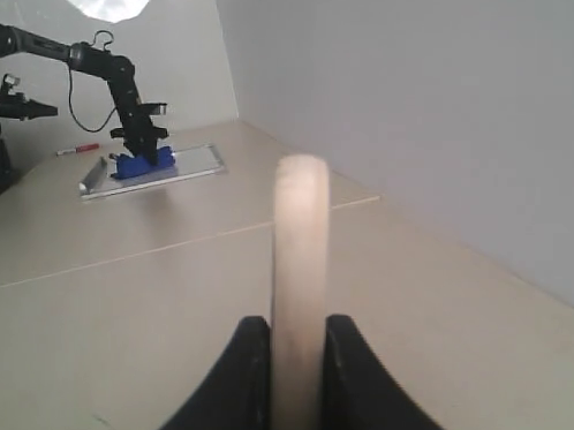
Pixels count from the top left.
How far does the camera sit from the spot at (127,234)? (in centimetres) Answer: About 85.7 centimetres.
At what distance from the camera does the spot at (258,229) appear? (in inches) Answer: Depth: 29.8 inches.
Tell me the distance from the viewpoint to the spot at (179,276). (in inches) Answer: Somewhere near 25.5 inches.
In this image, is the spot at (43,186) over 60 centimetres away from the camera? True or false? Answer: true
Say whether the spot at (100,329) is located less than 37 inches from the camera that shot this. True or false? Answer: true
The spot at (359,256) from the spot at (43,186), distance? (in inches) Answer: About 41.7 inches apart.
